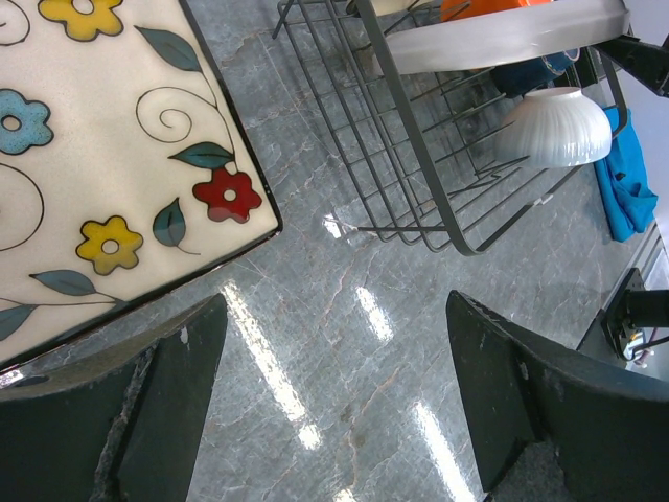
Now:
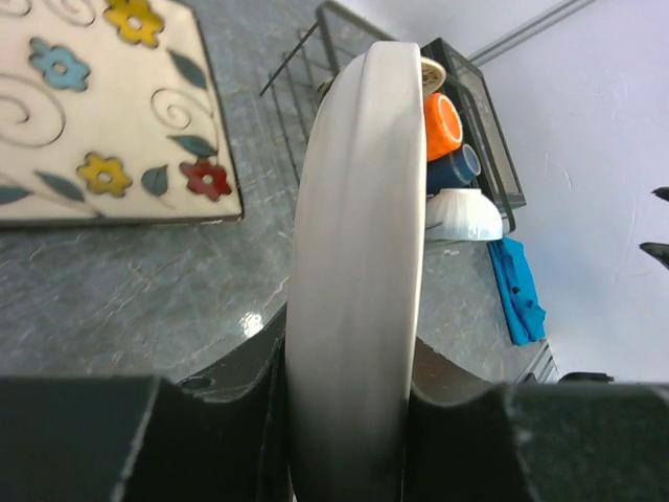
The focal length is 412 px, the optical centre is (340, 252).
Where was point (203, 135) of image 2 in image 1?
[211, 138]
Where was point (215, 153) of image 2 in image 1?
[232, 156]
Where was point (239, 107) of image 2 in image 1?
[250, 67]
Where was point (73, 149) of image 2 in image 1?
[64, 225]
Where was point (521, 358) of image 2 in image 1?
[622, 252]
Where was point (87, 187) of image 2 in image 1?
[94, 269]
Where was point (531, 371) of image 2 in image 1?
[634, 265]
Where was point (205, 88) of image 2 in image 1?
[199, 68]
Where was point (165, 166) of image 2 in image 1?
[176, 200]
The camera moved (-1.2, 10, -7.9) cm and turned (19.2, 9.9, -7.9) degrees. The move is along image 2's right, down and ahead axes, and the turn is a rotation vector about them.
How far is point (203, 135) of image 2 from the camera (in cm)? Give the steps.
In image 1: (211, 138)
Lens distortion: small
Without the rotation = (211, 138) rotated by (-19.2, -9.9, 7.9) degrees = (143, 254)
Parallax in y = 254 − 135 = 119 px
Pixels from centre = 254 − 252 = 2 px
Depth = (focal length × move down − pixels from centre × move ahead) / parallax = (412 × 10 − 2 × (-7.9)) / 119 = (4120 − (-15.8)) / 119 = 4135.8 / 119 = 34.8 cm
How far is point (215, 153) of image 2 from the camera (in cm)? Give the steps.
In image 1: (232, 156)
Lens distortion: small
Without the rotation = (232, 156) rotated by (-19.2, -9.9, 7.9) degrees = (161, 275)
Parallax in y = 275 − 153 = 122 px
Pixels from centre = 275 − 252 = 23 px
Depth = (focal length × move down − pixels from centre × move ahead) / parallax = (412 × 10 − 23 × (-7.9)) / 122 = (4120 − (-181.7)) / 122 = 4301.7 / 122 = 35.3 cm
